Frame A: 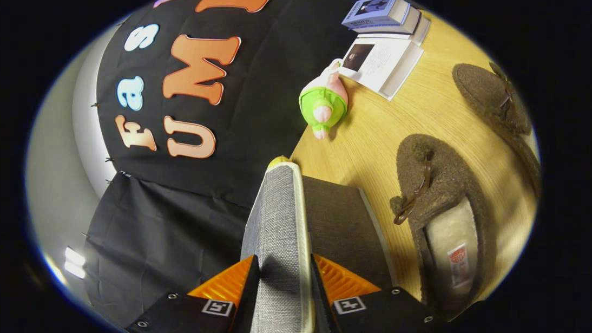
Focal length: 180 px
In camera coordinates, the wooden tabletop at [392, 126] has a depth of 11 in.
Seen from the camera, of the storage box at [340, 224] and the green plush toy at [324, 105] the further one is the green plush toy.
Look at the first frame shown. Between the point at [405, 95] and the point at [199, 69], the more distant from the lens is the point at [199, 69].
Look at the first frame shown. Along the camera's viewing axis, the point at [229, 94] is 25 in out.
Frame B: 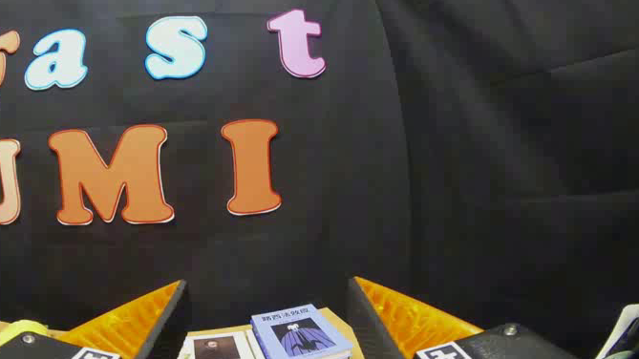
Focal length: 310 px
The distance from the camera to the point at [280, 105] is 37 in.
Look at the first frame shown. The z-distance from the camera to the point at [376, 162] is 11 in.
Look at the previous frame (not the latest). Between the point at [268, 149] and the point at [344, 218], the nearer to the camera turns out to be the point at [344, 218].
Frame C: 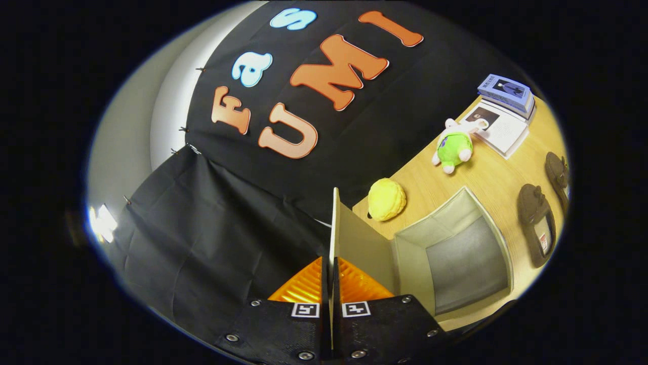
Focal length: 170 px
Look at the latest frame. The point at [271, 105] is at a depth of 26 in.
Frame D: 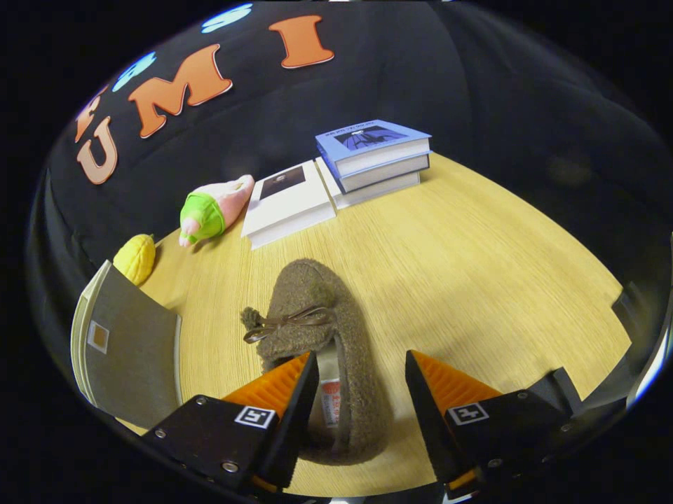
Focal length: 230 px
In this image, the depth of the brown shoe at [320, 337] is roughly 6 in.
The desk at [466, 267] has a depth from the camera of 9 in.
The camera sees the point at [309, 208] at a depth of 14 in.
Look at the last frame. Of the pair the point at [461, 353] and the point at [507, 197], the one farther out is the point at [507, 197].
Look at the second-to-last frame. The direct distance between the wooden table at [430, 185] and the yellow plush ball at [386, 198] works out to 7 in.
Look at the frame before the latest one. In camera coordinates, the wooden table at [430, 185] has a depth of 20 in.
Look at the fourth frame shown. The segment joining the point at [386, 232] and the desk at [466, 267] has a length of 5 in.
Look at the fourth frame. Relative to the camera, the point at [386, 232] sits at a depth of 13 in.
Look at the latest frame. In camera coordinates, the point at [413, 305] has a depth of 9 in.
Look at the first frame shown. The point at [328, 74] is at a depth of 13 in.
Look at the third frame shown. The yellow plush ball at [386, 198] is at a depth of 21 in.
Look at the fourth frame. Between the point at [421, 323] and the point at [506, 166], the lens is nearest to the point at [421, 323].
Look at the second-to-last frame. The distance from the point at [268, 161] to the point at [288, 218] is 16 in.
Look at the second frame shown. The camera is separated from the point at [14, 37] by 21 in.
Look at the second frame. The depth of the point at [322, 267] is 39 in.
